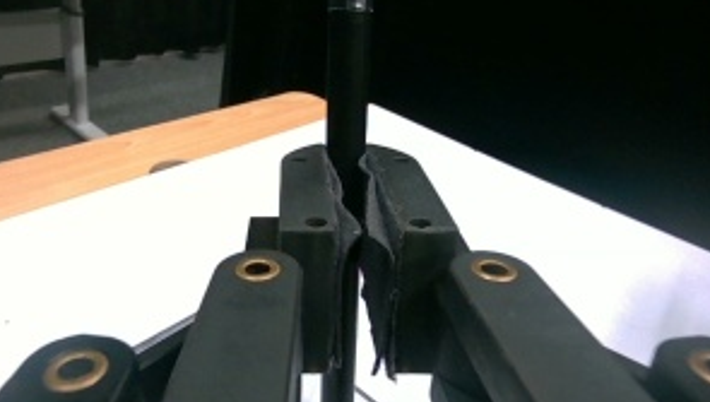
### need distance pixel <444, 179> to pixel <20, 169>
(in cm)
34.5 cm.

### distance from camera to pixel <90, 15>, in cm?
213.9 cm.

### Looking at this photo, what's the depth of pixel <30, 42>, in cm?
157.2 cm.

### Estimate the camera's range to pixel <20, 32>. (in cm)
153.2 cm.

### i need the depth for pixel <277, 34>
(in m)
1.268 m.

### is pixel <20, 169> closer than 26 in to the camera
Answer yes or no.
Yes.

